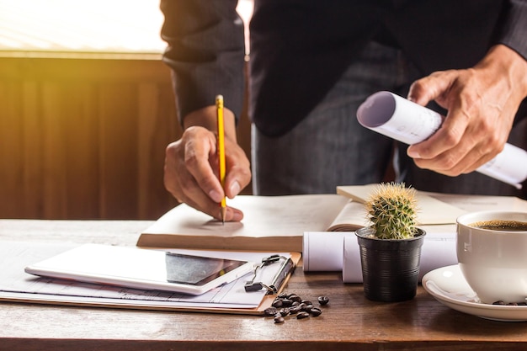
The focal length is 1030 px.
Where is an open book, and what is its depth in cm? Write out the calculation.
Pixel: (274, 221)
Endpoints: (140, 236), (463, 211)
Span in pixels = sqrt((463 - 140)^2 + (236 - 211)^2) = 324 px
True span: about 40.6 cm
Depth = focal length * true span / span in pixels = 1030 * 40.6 / 324 = 129.1 cm
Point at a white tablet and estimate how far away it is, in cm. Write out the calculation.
Pixel: (141, 268)
Endpoints: (25, 268), (252, 269)
Span in pixels = sqrt((252 - 25)^2 + (269 - 268)^2) = 227 px
True span: about 24.2 cm
Depth = focal length * true span / span in pixels = 1030 * 24.2 / 227 = 109.8 cm
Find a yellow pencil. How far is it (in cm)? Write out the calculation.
Pixel: (220, 149)
Endpoints: (219, 95), (224, 221)
Span in pixels = sqrt((224 - 219)^2 + (221 - 95)^2) = 126 px
True span: about 16.0 cm
Depth = focal length * true span / span in pixels = 1030 * 16.0 / 126 = 130.8 cm
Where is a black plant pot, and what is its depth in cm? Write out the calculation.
Pixel: (390, 266)
Endpoints: (372, 229), (398, 300)
Span in pixels = sqrt((398 - 372)^2 + (300 - 229)^2) = 76 px
True span: about 7.7 cm
Depth = focal length * true span / span in pixels = 1030 * 7.7 / 76 = 104.4 cm
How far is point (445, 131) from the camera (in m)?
1.295
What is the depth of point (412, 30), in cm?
156.6
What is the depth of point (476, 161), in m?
1.393
